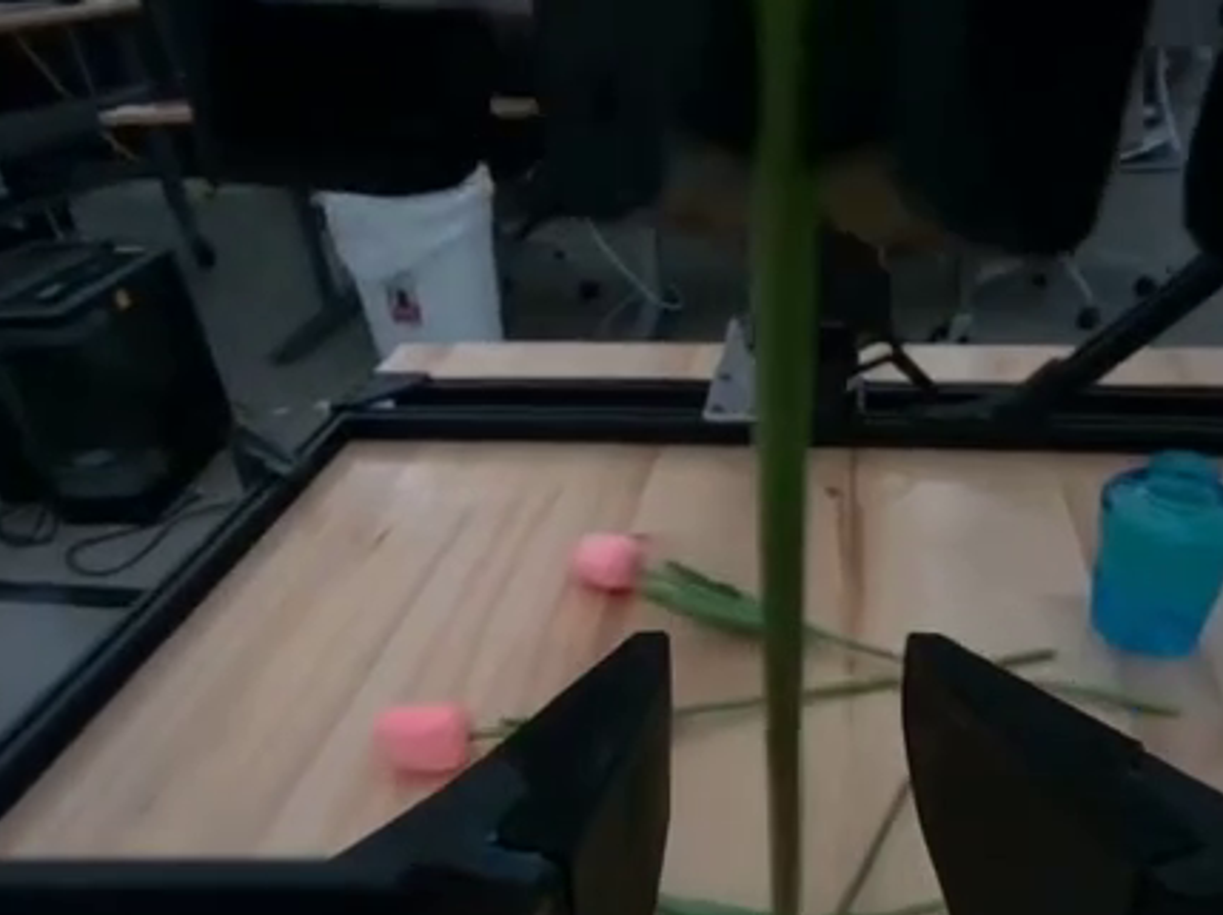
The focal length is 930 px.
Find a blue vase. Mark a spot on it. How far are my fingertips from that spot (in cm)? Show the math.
Where the fingertips would meet: pixel (801, 683), depth: about 11.0 cm
Blue vase: pixel (1175, 514), depth: about 43.7 cm
Ahead = object depth - fingertip depth = 43.7 - 11.0 = 32.7 cm
Right of the fingertips: about 20.9 cm
Down from the fingertips: about -2.2 cm
Distance = sqrt(ahead^2 + right^2 + down^2) = sqrt(32.7^2 + 20.9^2 + (-2.2)^2) = 38.9 cm
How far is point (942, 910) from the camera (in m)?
0.360
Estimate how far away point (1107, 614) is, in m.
0.480
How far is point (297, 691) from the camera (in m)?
0.484
